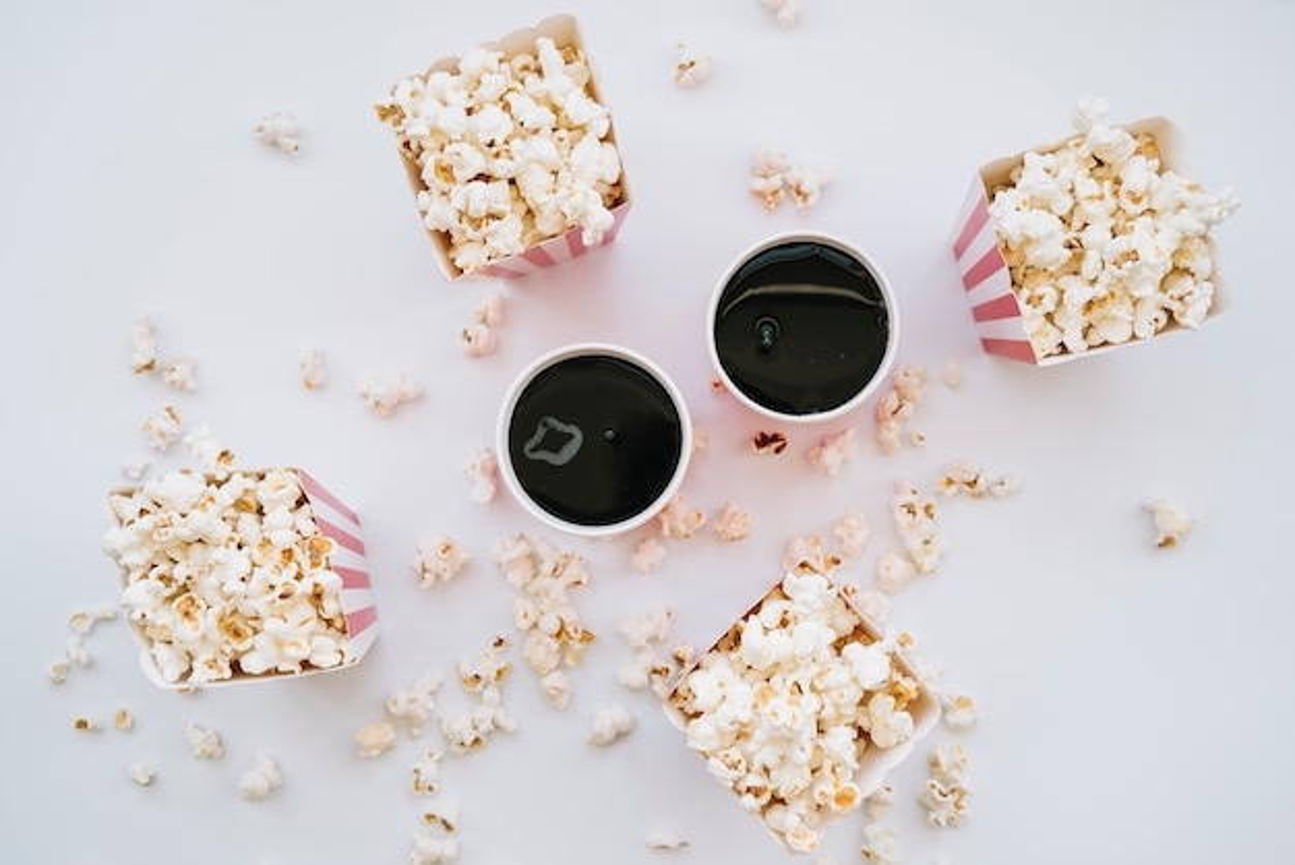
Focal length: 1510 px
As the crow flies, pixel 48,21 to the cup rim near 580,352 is 33.4 cm.
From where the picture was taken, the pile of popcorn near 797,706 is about 64.2 cm away.
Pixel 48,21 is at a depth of 77.3 cm.
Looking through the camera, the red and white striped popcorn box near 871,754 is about 67.2 cm away.
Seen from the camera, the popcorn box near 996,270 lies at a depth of 69.0 cm.
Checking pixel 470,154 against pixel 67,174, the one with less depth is pixel 470,154.
